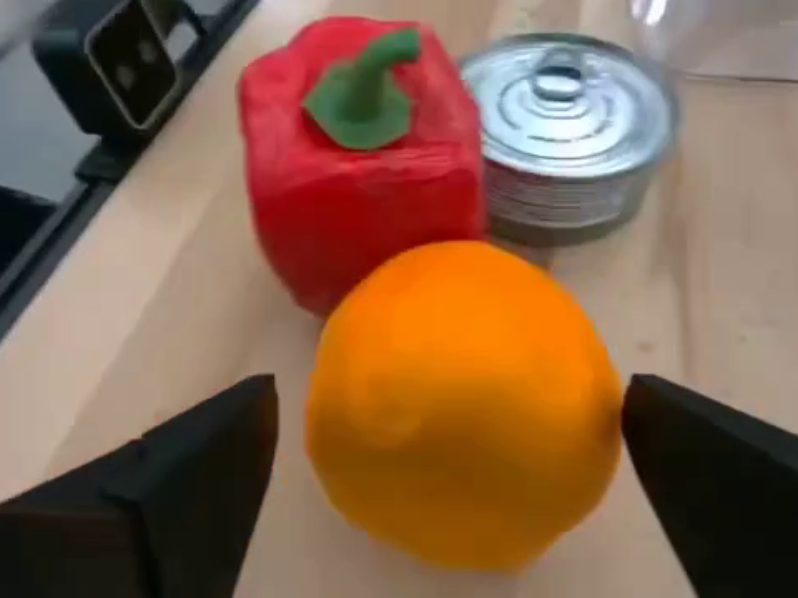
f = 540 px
[request] Gripper tips nearest to the orange located at [464, 399] or the pepper located at [358, 158]?
[reply] The orange.
[request] Left or right: where is the tin located at [569, 123] relative to the jaws?
[reply] Right.
[request] Along the approach direction, how far is the tin located at [569, 123] past the fingertips?
[reply] 0.105 metres.
